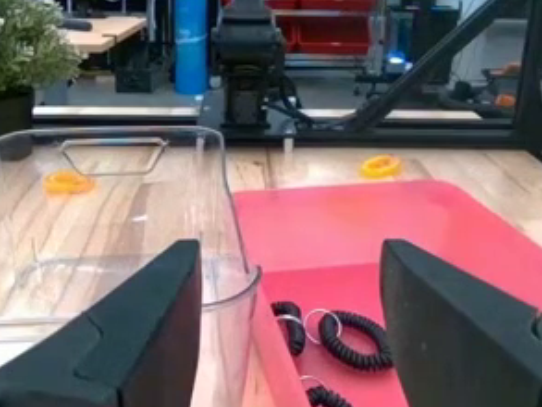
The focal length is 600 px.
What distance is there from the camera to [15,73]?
0.627m

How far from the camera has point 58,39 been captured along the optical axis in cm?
66.2

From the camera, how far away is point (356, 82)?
12.084 feet

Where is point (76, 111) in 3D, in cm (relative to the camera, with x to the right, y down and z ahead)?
(-28.0, -13.2, 84.1)

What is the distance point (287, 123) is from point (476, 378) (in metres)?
0.717

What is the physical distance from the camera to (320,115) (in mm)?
840

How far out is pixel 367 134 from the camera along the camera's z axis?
78.2 centimetres

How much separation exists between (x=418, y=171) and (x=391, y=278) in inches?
24.57

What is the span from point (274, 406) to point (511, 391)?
0.977 feet

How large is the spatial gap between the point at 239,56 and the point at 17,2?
25.6 centimetres

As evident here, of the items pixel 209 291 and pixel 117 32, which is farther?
pixel 117 32

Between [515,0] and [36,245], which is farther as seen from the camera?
[515,0]

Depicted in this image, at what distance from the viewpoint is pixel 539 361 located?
6.6 cm

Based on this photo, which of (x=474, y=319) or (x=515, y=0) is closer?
(x=474, y=319)

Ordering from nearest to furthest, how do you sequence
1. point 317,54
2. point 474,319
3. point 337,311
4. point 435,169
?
1. point 474,319
2. point 337,311
3. point 435,169
4. point 317,54

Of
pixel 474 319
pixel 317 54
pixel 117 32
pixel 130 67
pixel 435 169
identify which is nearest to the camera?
pixel 474 319

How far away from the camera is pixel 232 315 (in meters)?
0.269

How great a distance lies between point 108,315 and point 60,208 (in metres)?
0.531

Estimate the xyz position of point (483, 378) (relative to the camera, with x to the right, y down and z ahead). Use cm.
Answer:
(2.5, 2.1, 7.4)

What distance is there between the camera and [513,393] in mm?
68

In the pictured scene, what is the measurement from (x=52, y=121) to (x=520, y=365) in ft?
2.672

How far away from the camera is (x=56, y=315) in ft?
1.369

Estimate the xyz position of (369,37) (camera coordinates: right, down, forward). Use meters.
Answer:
(0.606, -1.034, 3.711)
